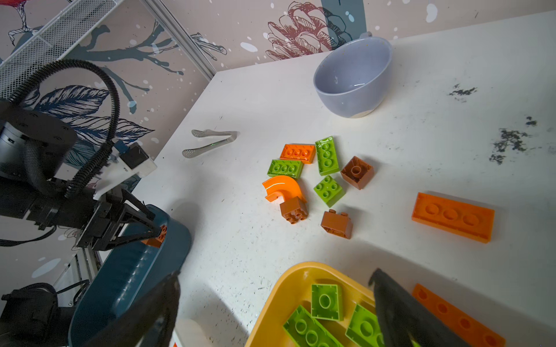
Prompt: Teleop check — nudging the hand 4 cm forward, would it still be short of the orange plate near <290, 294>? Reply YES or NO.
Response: YES

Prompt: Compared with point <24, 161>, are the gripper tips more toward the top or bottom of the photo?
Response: The gripper tips are closer to the bottom edge than point <24, 161>.

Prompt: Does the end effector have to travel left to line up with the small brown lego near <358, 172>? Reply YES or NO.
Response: NO

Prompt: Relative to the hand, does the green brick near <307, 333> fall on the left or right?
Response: The lateral correction needed for the green brick near <307, 333> is to the right.

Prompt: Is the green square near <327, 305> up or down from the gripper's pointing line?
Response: In the tool frame, pointing straight at the green square near <327, 305> requires the gripper to move down.

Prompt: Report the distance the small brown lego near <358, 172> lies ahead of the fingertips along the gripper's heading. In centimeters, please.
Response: The approach depth from the fingertips to the small brown lego near <358, 172> is about 19.2 cm.

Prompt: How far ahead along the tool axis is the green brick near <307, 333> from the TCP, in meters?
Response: For the fingertips to be even with the green brick near <307, 333>, the arm must advance 0.053 m.

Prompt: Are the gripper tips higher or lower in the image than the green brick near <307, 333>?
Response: In the image, the gripper tips appear higher than the green brick near <307, 333>.

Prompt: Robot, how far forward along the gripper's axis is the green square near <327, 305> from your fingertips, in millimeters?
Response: Depth-wise, along the approach, the green square near <327, 305> lies in front of the fingers by 70 mm.

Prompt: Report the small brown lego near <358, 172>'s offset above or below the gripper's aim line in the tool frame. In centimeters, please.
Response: In the gripper's own frame, the vertical correction needed to align with the small brown lego near <358, 172> is 4.5 cm down.

